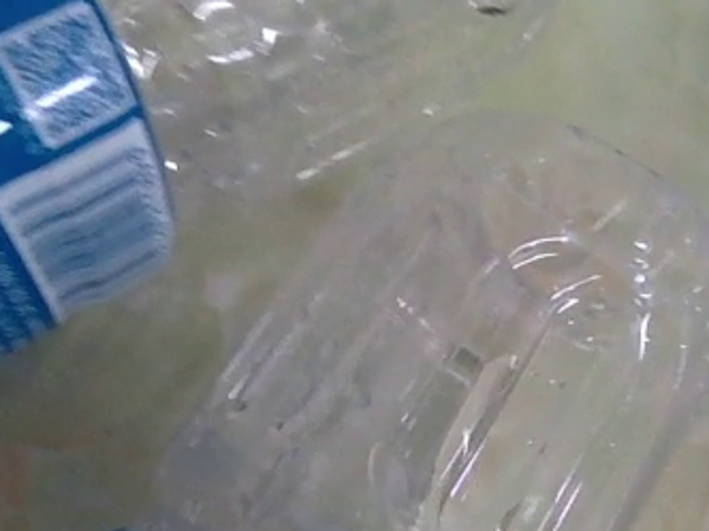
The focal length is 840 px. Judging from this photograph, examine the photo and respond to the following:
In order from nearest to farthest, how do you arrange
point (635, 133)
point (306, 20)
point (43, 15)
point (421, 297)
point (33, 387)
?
point (43, 15)
point (306, 20)
point (33, 387)
point (421, 297)
point (635, 133)

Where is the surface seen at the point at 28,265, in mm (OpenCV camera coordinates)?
(-37, 0, 94)

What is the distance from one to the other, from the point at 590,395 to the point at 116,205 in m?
0.11

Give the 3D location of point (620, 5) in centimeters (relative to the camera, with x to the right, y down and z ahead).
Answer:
(5.9, -5.7, 19.2)

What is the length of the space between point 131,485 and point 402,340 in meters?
0.06

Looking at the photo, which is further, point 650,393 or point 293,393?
point 650,393

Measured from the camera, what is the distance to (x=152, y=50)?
9.6 cm

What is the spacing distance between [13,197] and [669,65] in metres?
0.15

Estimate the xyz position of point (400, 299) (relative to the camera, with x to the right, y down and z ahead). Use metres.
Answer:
(0.009, 0.007, 0.159)

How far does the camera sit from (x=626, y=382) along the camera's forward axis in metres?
0.17

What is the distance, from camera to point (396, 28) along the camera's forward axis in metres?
0.12

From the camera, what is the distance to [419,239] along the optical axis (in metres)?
0.16

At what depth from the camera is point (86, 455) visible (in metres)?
0.14

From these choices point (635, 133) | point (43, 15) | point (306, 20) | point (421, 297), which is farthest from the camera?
point (635, 133)

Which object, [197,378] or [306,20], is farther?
[197,378]

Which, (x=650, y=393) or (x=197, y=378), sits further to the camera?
(x=650, y=393)

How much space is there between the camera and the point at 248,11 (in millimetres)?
104

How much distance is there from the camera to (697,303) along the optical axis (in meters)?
0.18

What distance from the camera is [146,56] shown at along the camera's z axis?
3.74 inches

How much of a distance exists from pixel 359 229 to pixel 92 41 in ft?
0.25

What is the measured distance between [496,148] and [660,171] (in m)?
0.04

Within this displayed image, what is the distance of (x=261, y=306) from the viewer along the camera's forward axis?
15.0 centimetres

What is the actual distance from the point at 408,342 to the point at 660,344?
0.183ft
